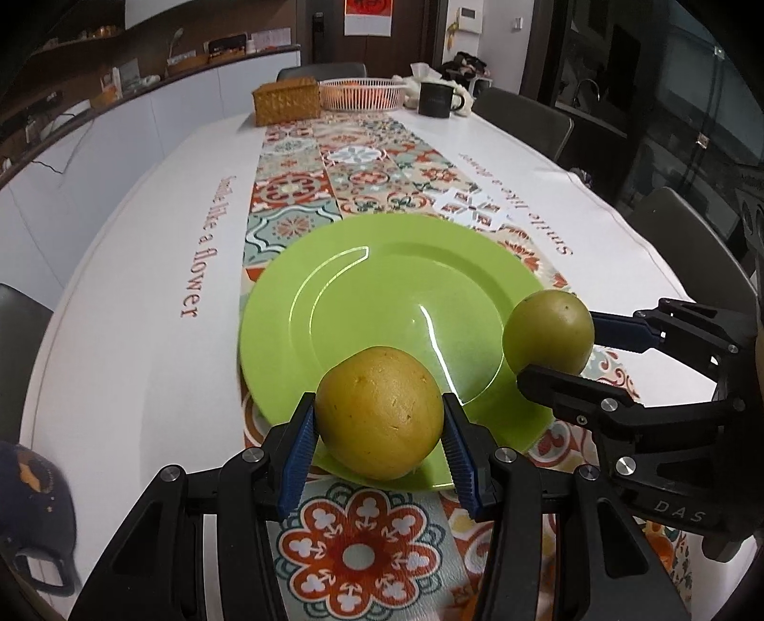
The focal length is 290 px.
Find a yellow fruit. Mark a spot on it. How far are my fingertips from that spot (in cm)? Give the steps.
Where the fingertips would meet: pixel (378, 401), depth: about 13.1 cm
Yellow fruit: pixel (380, 413), depth: about 9.1 cm
Forward = object depth - fingertip depth = 9.1 - 13.1 = -4.0 cm
Right of the fingertips: about 0.1 cm
Down from the fingertips: about -0.6 cm
Straight-line distance = sqrt(forward^2 + right^2 + down^2) = sqrt((-4.0)^2 + 0.1^2 + (-0.6)^2) = 4.0 cm
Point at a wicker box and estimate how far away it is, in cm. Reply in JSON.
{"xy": [287, 101], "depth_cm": 50.7}
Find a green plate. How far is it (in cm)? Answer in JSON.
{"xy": [382, 287], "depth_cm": 21.6}
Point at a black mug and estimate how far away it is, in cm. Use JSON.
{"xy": [436, 99], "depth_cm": 56.5}
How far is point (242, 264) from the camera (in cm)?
23.7
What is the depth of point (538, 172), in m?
0.427
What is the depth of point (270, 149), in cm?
42.5
